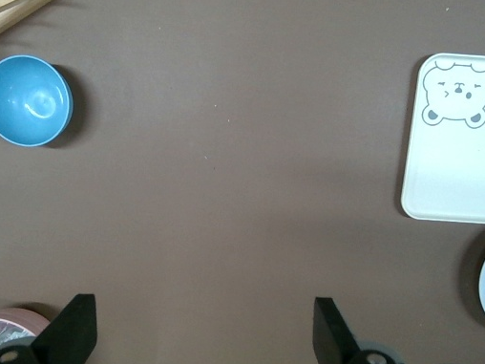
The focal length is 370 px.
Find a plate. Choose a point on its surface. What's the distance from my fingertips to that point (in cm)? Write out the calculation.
Where the fingertips would meet: at (206, 318), depth: about 16.4 cm
Plate: at (469, 166), depth: about 60.6 cm
Forward = object depth - fingertip depth = 60.6 - 16.4 = 44.2 cm
Right of the fingertips: about 40.6 cm
Down from the fingertips: about -8.1 cm
Total distance = sqrt(forward^2 + right^2 + down^2) = sqrt(44.2^2 + 40.6^2 + (-8.1)^2) = 60.6 cm
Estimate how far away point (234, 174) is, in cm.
61.8
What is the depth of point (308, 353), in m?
0.662
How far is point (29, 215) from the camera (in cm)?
63.5
